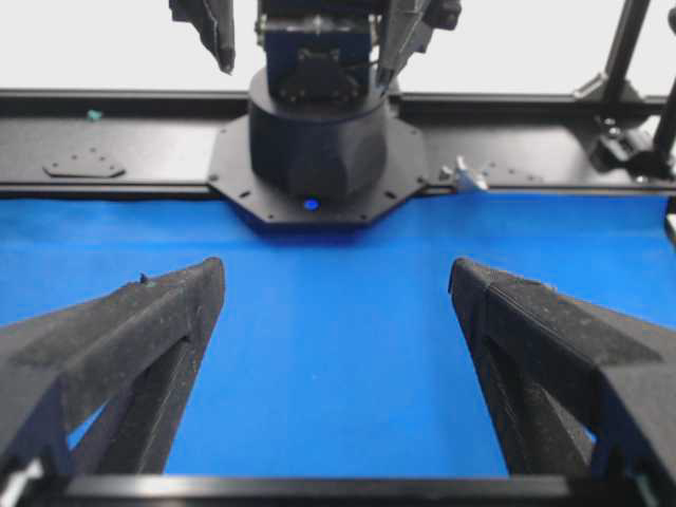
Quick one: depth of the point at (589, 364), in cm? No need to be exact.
9 cm

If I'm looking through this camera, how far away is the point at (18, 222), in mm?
581 mm

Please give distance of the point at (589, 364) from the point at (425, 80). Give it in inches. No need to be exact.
29 in

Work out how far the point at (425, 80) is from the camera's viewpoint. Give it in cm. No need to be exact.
80 cm

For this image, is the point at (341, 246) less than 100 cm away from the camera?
Yep

